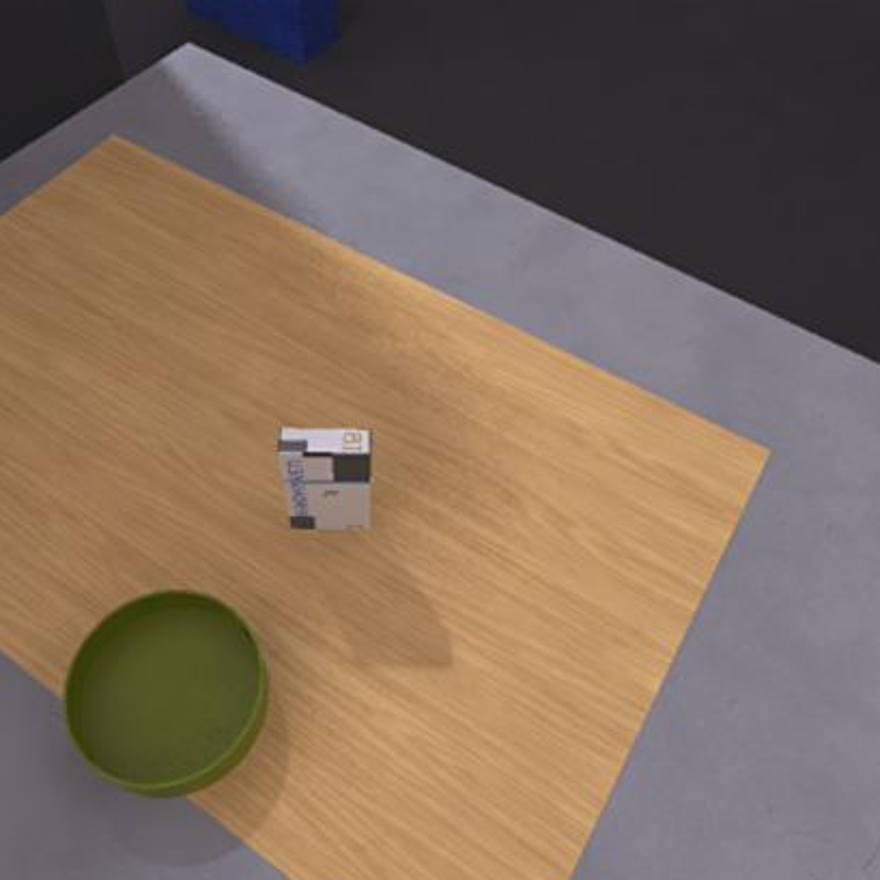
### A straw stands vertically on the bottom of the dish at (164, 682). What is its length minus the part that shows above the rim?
19 mm

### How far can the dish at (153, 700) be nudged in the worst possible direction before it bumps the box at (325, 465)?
59 mm

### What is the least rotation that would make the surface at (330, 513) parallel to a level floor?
90°

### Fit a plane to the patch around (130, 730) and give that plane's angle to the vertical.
90°

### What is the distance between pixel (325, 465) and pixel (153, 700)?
138 mm

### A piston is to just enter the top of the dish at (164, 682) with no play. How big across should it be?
87 mm

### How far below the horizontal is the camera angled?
56°

